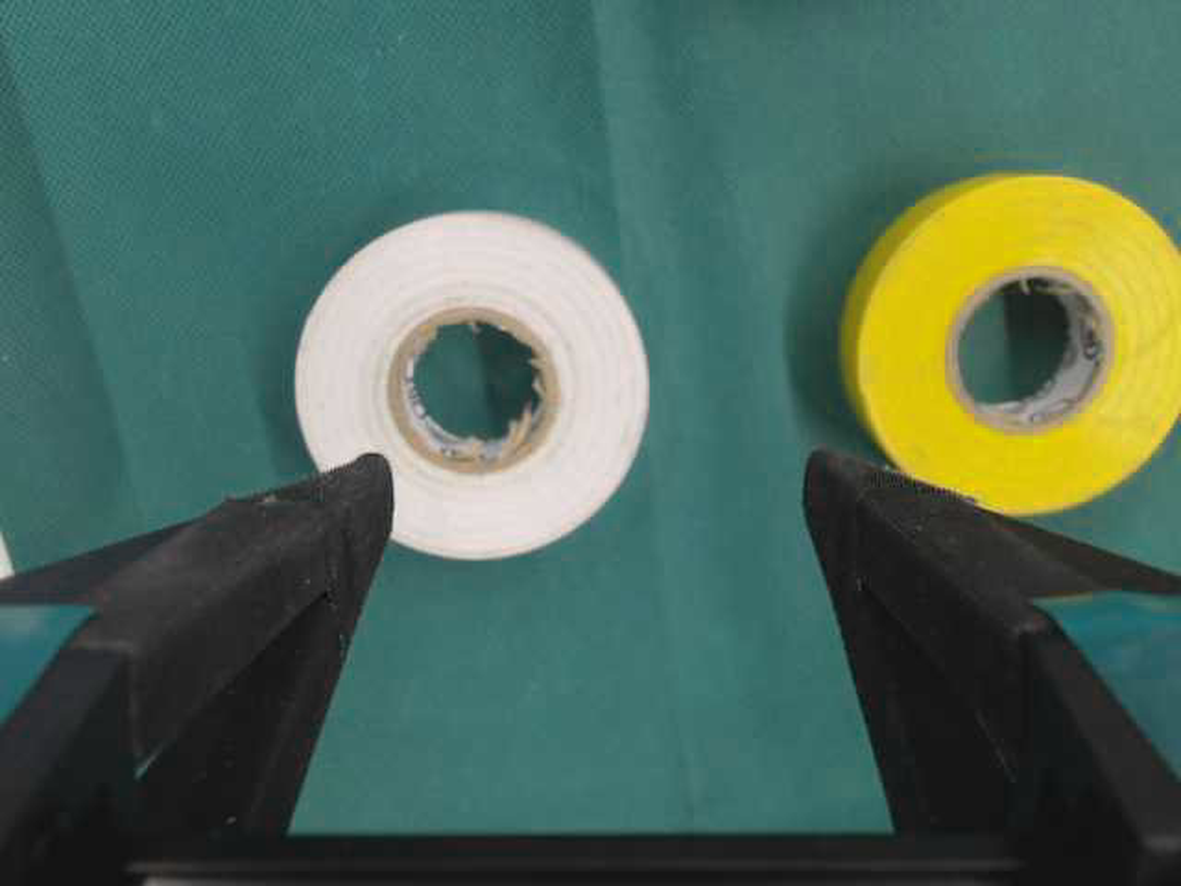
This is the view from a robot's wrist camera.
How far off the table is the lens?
Approximately 26.8 centimetres
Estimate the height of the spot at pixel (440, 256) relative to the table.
Approximately 1.8 centimetres
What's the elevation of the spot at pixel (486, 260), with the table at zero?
Approximately 1.8 centimetres
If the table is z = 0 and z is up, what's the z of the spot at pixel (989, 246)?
Approximately 1.8 centimetres
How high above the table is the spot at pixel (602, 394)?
Approximately 1.9 centimetres
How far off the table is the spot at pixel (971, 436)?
Approximately 1.8 centimetres
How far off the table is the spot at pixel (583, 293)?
Approximately 1.9 centimetres
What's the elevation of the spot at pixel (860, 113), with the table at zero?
Approximately 0.0 centimetres
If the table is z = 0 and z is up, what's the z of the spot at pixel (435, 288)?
Approximately 1.8 centimetres
